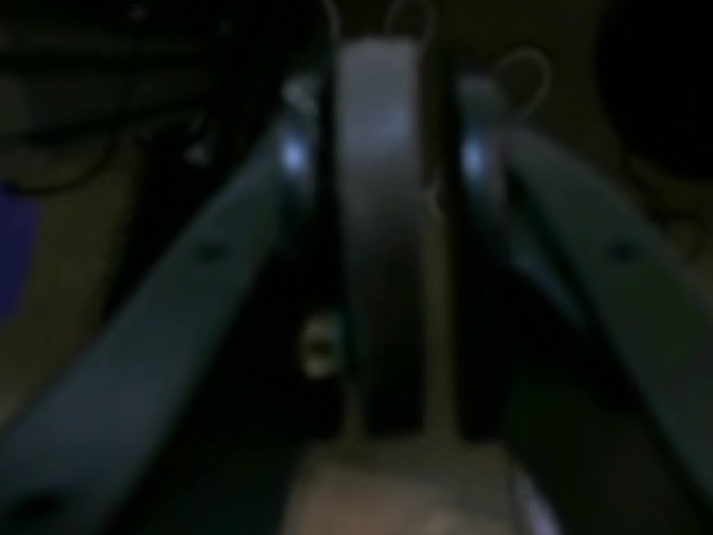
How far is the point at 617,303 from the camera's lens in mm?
74

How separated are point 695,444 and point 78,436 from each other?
0.042m

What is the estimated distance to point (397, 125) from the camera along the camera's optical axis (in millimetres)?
92

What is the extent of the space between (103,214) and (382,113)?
32.93 inches

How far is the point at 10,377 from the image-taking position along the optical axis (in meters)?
0.934

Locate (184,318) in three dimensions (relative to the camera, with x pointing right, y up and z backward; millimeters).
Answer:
(-14, -4, -78)

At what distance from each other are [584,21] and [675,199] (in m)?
0.186

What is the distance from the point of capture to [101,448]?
6.5cm

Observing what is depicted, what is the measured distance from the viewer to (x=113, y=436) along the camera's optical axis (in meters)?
0.066

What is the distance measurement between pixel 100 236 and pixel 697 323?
86.9cm

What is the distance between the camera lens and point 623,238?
0.270ft

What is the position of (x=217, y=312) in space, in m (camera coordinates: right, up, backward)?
(-0.011, -0.003, -0.078)

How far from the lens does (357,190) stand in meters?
0.091

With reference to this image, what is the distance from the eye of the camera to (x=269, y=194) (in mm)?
94

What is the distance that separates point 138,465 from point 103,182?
0.858 m

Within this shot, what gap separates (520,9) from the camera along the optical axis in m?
0.803

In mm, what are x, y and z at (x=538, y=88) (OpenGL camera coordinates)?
(167, 163, -816)
